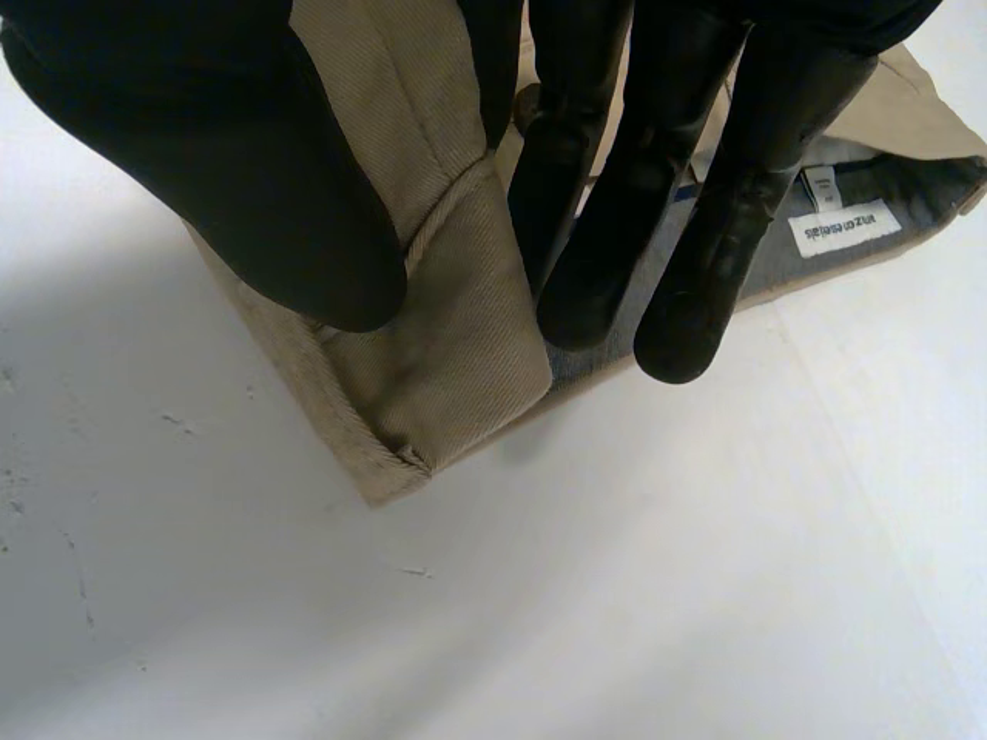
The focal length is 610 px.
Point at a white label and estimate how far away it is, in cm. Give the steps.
Position in the image: (821, 178)
Opposite edges: (817, 167), (828, 210)
Span in pixels = sqrt((828 - 817)^2 + (210 - 167)^2) = 44 px
Actual span ≈ 1.9 cm
Distance = focal length * actual span / span in pixels = 610 * 1.9 / 44 = 26.3 cm
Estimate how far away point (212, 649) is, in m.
0.121
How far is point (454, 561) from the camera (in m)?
0.147
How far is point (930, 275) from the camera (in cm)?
28.5
